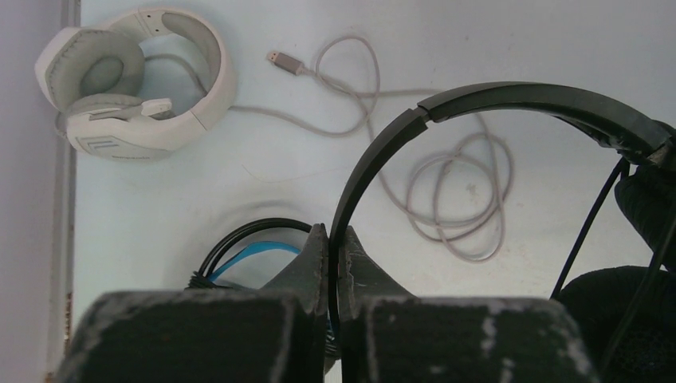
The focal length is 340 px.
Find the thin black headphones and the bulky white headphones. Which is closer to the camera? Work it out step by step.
Thin black headphones: pixel (620, 128), depth ≈ 10.4 cm
Bulky white headphones: pixel (123, 128), depth ≈ 35.6 cm
Comparison: 10.4 < 35.6
Closer to the camera: thin black headphones
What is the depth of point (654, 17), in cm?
40.2
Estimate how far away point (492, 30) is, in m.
0.420
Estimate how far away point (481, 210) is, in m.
0.390
